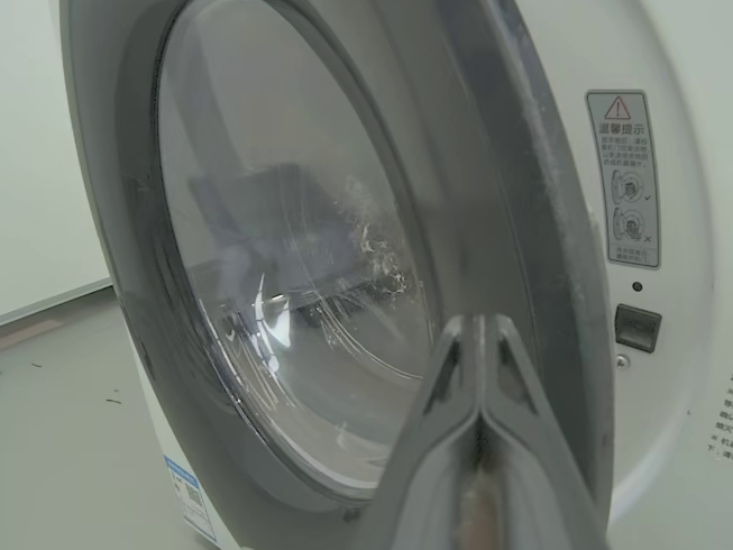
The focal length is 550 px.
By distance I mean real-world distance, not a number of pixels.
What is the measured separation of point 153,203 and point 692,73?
0.24 m

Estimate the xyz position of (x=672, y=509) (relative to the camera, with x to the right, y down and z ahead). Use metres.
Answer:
(0.147, 0.113, 0.237)

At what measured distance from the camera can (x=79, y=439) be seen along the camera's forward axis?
90.3cm

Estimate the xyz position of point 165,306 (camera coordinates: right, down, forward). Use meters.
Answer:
(-0.103, 0.018, 0.308)

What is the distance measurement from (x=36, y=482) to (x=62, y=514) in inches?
3.66

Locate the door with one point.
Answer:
(280, 247)

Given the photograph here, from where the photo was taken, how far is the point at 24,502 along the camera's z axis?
78.4 cm

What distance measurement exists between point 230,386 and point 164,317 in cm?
5.1

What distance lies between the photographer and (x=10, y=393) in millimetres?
1046

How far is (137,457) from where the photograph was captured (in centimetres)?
84.5

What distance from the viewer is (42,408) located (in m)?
0.99

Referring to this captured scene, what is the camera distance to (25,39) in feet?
3.42

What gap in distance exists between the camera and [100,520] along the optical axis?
2.423 ft

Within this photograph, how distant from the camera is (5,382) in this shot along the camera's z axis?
1.09 meters
